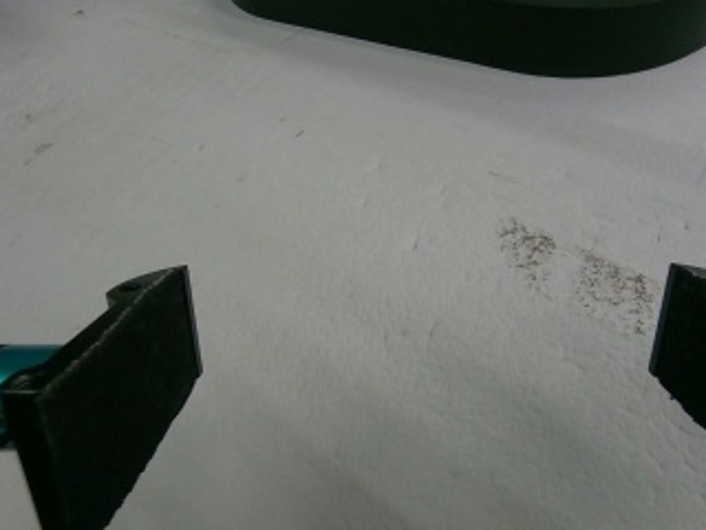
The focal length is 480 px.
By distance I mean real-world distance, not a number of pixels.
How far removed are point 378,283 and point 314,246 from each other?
2.8cm

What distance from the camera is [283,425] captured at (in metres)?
0.131

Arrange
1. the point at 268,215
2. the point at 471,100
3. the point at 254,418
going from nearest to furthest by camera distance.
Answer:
the point at 254,418
the point at 268,215
the point at 471,100

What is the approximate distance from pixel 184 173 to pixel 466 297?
12.9 cm

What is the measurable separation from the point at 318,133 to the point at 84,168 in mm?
105

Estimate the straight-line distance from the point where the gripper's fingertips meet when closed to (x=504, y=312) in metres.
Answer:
0.043

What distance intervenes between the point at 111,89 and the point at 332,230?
6.46 inches

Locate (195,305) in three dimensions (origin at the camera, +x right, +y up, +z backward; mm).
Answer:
(-52, -14, -160)

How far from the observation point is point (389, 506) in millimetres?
115

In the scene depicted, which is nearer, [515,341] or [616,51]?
[515,341]

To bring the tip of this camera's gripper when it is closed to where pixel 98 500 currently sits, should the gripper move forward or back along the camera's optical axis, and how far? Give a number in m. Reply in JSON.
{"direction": "back", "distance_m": 0.047}

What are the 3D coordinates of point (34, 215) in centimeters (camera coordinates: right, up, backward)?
(-13.1, 2.0, -20.1)

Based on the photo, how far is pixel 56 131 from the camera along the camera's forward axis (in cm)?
23.7

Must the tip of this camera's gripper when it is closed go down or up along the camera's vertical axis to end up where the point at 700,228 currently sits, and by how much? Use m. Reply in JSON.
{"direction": "up", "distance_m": 0.020}

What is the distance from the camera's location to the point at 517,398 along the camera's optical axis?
0.125 meters

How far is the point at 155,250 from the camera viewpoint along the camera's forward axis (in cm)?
17.8

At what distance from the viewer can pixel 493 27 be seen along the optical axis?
0.654 feet

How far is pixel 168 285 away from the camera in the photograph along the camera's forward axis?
85 millimetres

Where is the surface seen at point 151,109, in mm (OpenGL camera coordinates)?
(-98, 75, -235)

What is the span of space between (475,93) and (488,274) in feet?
0.312

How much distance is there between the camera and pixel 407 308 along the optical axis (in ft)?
0.483

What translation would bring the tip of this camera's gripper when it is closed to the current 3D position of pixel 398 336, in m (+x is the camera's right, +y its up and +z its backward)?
(0.000, -0.013, -0.030)

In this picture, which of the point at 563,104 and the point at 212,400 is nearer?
the point at 212,400

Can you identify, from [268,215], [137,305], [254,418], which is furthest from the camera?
[268,215]

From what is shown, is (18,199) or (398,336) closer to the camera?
(398,336)

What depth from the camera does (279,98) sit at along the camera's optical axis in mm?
224

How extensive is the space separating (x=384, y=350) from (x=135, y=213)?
0.118 m
